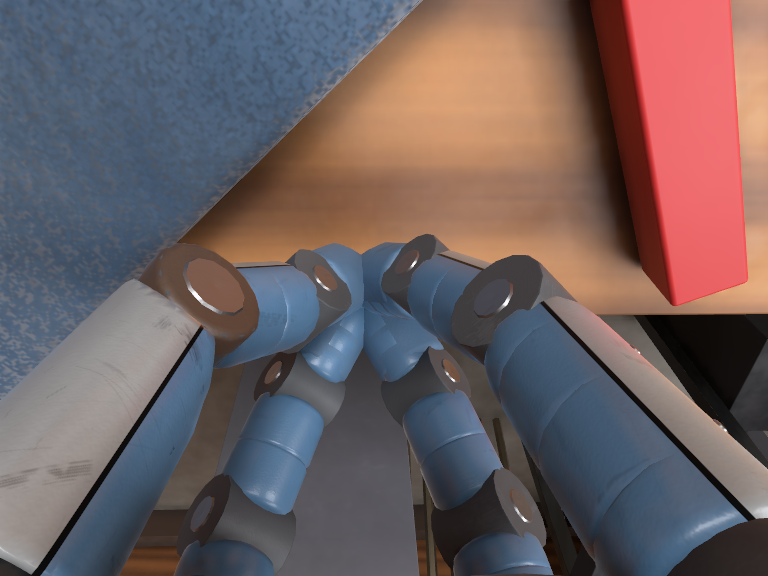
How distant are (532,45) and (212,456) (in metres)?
1.582

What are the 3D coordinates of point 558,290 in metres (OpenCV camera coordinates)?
(0.031, 0.000, 0.097)

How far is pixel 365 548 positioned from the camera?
85.4 cm

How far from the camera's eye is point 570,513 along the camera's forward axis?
0.069 m

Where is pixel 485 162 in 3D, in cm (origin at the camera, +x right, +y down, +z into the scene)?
(3.7, -4.6, 19.8)

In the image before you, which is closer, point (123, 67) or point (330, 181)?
point (123, 67)

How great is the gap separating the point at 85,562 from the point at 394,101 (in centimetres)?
16.3

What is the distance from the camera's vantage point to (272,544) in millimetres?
133

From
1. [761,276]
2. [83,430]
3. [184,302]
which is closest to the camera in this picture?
[83,430]

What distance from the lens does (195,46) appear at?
0.501 ft

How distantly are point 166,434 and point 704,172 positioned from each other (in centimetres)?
17.5

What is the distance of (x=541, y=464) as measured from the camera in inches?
3.01

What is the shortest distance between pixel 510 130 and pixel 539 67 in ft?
0.073

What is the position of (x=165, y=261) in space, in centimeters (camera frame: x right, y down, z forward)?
(-3.7, -0.5, 9.3)

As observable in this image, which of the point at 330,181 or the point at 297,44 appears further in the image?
the point at 330,181

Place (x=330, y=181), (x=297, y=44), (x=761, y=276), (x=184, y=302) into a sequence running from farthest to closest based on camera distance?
(x=761, y=276) → (x=330, y=181) → (x=297, y=44) → (x=184, y=302)

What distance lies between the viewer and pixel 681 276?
0.640 ft

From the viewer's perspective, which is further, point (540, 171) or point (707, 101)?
point (540, 171)

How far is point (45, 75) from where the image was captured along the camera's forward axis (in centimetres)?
15.6

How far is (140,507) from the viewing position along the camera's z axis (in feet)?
0.213

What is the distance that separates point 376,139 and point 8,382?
0.586ft

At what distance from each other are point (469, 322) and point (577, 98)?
0.399ft

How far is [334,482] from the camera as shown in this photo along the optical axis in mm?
955
